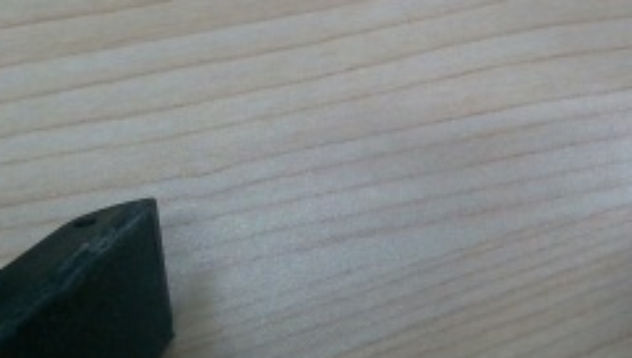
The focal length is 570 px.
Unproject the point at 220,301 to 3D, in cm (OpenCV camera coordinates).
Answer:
(-1.6, 2.2, 10.1)

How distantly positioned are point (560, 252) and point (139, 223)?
0.232ft

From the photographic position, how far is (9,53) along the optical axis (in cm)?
13.1

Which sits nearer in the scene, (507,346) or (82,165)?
(507,346)

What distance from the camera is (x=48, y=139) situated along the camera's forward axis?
0.393 feet

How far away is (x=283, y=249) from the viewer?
0.341ft

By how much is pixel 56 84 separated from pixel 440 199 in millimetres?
83

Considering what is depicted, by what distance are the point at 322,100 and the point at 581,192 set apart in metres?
0.054

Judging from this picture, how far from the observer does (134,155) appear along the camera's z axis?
0.382ft

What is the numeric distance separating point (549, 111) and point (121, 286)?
8.5cm

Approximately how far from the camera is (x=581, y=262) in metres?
0.097

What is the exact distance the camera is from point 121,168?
11.5cm

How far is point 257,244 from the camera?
10.5 centimetres

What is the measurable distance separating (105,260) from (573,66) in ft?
0.318

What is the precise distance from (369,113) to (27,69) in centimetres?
7.3

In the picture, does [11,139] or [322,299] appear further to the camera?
[11,139]

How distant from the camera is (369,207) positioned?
0.106 m

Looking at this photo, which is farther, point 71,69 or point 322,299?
point 71,69

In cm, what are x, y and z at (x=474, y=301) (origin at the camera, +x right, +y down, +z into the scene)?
(2.8, 2.2, 9.6)

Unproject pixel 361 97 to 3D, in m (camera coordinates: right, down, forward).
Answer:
(0.010, -0.017, 0.117)

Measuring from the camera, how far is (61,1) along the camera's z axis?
0.448ft
